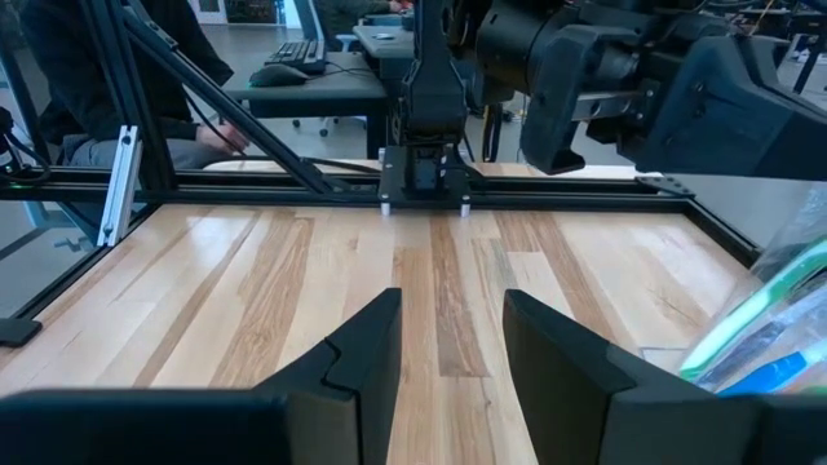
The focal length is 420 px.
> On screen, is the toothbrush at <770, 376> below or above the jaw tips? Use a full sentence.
The toothbrush at <770, 376> appears below the jaw tips in the picture.
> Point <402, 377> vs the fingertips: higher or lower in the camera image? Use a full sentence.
Point <402, 377> is lower in the camera image.
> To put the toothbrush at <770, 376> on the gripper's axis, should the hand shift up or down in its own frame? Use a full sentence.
In the end effector's frame, pointing straight at the toothbrush at <770, 376> requires the gripper to move down.
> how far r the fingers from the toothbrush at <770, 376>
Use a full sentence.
The gap between the jaw tips and the toothbrush at <770, 376> is about 20.6 centimeters.
